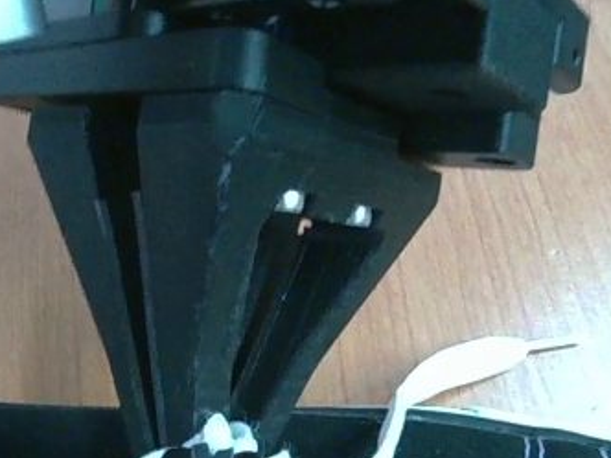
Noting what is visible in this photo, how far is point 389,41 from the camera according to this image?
0.108m

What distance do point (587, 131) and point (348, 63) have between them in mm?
203

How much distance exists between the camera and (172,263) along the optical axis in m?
0.113

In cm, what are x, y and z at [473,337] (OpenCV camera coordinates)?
(5.2, 3.4, 23.4)

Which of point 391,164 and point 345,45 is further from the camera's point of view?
point 391,164

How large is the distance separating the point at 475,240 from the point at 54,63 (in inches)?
6.66

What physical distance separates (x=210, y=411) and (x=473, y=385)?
123 millimetres

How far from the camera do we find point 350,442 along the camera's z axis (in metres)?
0.181

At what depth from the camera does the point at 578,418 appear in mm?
224

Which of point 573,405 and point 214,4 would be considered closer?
point 214,4

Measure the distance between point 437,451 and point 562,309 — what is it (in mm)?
84

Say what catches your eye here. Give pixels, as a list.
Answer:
- white lace [459,370]

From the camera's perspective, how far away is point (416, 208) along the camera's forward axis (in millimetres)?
147

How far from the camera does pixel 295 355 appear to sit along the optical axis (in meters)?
0.142

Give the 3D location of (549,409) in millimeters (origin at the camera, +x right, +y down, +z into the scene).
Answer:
(72, 54, 224)

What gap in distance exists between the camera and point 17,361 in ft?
0.679

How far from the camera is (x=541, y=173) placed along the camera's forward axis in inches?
10.79

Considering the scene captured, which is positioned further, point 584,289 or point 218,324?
point 584,289
